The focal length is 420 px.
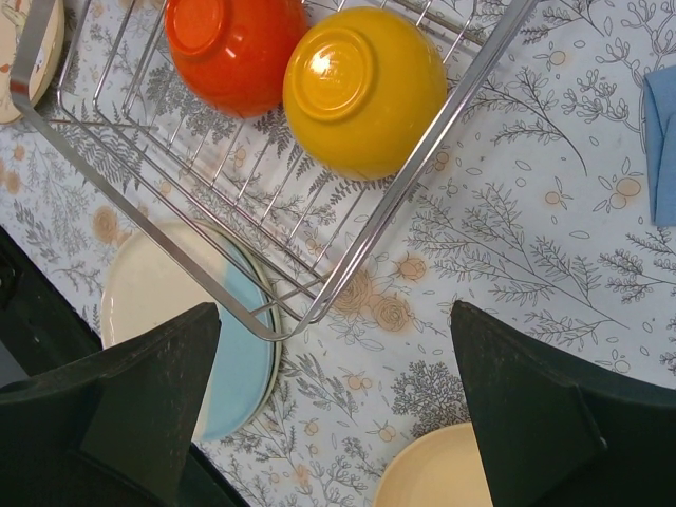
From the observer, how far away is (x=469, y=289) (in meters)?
0.298

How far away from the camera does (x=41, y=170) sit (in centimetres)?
48.7

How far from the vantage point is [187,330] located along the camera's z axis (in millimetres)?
119

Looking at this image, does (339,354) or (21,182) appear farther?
(21,182)

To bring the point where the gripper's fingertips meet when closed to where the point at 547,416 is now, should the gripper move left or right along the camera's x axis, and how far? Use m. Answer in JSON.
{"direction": "right", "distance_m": 0.042}

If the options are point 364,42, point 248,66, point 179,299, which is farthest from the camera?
point 179,299

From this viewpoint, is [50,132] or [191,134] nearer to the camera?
[50,132]

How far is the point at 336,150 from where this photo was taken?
0.256 meters

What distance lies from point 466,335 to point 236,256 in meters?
0.258

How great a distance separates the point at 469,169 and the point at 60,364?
1.680ft

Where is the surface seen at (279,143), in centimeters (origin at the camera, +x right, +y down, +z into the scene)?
(-5.0, -9.8, 35.3)

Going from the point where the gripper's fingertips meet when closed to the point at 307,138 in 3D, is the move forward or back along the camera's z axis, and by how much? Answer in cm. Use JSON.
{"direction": "forward", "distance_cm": 11.4}

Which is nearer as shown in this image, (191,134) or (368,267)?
(368,267)

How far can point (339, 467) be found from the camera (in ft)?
1.152

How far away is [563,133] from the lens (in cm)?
26.6

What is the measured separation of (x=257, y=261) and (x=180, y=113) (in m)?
0.164

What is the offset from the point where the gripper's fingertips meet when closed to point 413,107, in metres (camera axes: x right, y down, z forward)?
(0.045, -0.107, 0.093)

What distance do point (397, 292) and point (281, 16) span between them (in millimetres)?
212

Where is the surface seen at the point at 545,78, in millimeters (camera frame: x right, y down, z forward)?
(135, -117, 268)

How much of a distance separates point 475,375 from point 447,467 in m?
0.224

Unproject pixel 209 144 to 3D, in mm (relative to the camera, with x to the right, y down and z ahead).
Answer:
(-119, -105, 383)

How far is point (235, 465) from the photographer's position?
15.65 inches

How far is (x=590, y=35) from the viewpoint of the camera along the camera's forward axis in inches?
10.10

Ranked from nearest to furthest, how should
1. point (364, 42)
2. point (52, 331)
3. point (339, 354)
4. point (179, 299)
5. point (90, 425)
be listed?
1. point (90, 425)
2. point (364, 42)
3. point (339, 354)
4. point (179, 299)
5. point (52, 331)

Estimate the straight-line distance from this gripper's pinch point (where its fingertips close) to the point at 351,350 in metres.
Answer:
0.198

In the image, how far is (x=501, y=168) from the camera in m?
0.283

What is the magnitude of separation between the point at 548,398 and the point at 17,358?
2.140 ft
